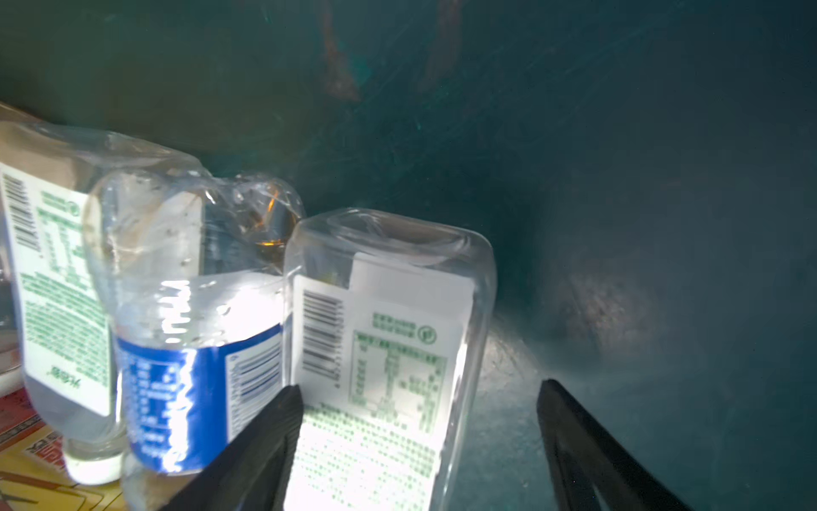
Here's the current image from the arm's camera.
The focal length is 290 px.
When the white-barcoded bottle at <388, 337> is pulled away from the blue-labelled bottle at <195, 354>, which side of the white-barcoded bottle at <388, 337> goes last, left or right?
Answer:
Left
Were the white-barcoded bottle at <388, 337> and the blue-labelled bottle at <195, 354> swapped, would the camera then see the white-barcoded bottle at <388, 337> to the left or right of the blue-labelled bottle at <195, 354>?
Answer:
Left
